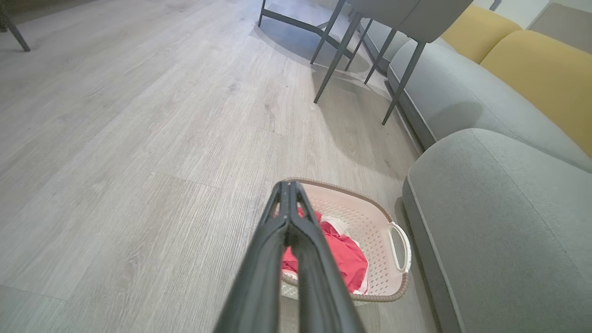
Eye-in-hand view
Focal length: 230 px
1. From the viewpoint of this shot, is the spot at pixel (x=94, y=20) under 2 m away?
yes
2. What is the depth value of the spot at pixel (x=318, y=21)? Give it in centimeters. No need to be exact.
228 cm from the camera.
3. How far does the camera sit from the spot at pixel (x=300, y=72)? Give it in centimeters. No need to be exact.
The spot at pixel (x=300, y=72) sits about 129 cm away.
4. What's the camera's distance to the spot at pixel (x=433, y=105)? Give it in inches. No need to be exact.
43 in, roughly.
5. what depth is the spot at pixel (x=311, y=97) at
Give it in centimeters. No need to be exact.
114 cm, roughly.
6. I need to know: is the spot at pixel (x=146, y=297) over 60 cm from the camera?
no
